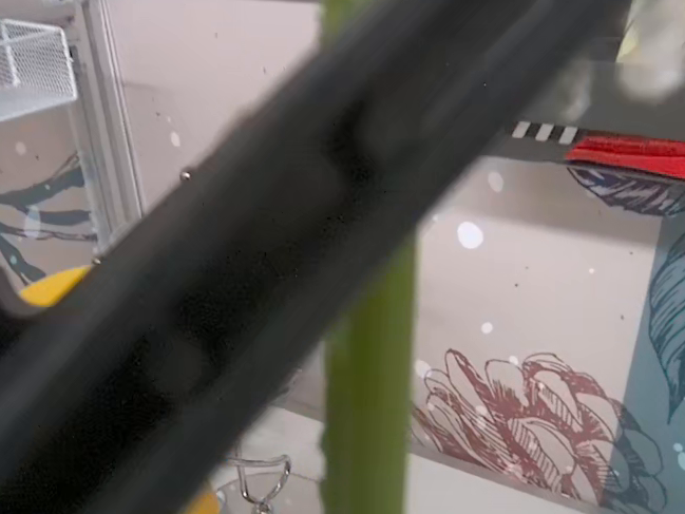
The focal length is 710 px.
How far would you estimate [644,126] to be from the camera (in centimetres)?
37.4

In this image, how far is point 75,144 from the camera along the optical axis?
77.7 cm

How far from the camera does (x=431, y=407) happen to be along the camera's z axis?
71.4cm

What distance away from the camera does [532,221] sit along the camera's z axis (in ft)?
1.986

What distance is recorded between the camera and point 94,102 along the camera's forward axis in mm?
761

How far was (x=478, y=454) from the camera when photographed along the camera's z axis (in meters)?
0.700

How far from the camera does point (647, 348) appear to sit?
58.6 centimetres
